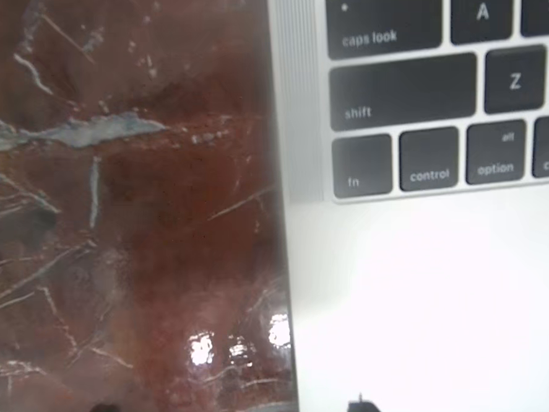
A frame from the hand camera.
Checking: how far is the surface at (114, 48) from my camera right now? about 0.116 m
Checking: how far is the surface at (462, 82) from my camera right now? about 0.120 m
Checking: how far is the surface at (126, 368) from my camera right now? about 0.142 m
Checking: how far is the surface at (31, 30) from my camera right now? about 0.113 m
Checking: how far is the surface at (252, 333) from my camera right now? about 0.143 m
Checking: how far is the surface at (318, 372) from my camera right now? about 0.138 m
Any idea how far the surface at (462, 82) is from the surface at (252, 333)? about 0.096 m
